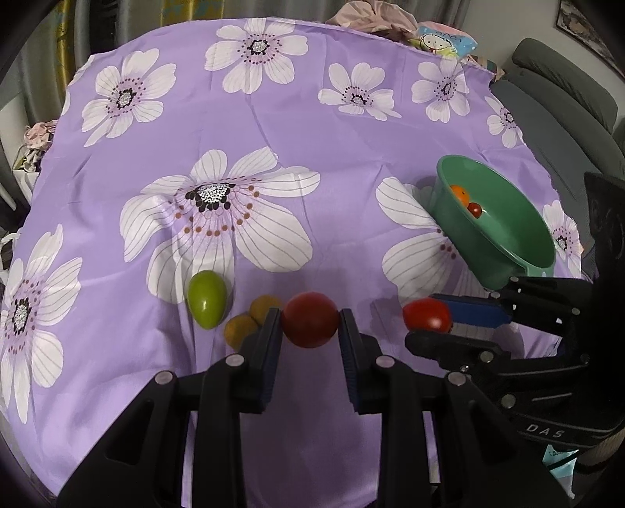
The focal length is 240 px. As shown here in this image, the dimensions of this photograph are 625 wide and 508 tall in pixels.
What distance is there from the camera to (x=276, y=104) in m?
0.425

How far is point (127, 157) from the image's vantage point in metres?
0.266

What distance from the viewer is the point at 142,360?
0.121 meters

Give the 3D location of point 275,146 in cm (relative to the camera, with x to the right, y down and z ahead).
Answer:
(-5.5, -15.9, 32.0)

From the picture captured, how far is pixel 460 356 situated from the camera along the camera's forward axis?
0.112 m

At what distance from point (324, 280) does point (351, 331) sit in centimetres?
11.8

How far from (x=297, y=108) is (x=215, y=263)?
0.389 metres

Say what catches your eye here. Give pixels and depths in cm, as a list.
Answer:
- round dark-red tomato (310, 325): 10.6 cm
- purple flowered cloth (273, 117): 38.6 cm
- green egg-shaped fruit (206, 299): 15.9 cm

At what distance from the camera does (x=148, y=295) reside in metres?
0.147

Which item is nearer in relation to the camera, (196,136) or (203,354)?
(203,354)

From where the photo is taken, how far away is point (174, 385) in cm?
6.2

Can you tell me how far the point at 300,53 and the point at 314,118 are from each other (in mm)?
221

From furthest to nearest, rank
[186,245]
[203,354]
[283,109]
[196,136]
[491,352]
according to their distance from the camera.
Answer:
1. [283,109]
2. [196,136]
3. [186,245]
4. [203,354]
5. [491,352]

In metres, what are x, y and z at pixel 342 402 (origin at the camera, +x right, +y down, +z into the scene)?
(0.022, 0.110, 0.154)

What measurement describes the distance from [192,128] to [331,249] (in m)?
0.327

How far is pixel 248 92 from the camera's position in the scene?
42.4cm

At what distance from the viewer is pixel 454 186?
0.292m

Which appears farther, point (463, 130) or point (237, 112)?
point (463, 130)
